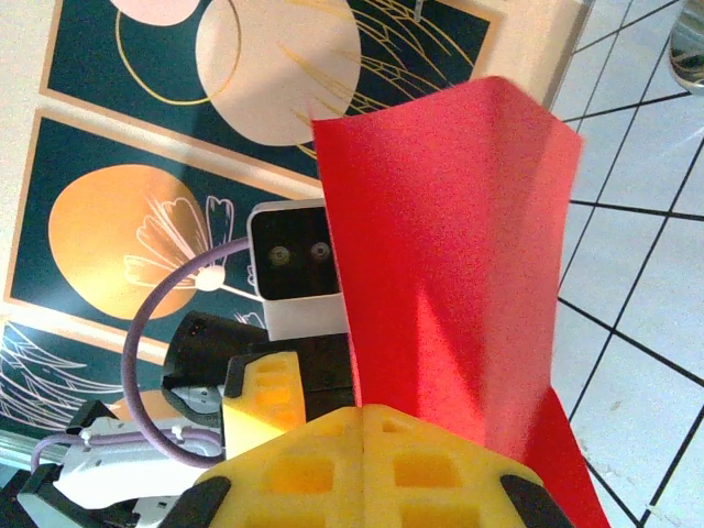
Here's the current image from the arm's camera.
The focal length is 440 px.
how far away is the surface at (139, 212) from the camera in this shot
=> ~704 millimetres
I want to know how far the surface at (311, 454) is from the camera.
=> ~70 millimetres
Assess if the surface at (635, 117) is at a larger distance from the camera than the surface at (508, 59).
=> No
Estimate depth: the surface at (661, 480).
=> ~272 millimetres
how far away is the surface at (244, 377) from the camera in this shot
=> ~151 millimetres
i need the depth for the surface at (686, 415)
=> ~269 millimetres
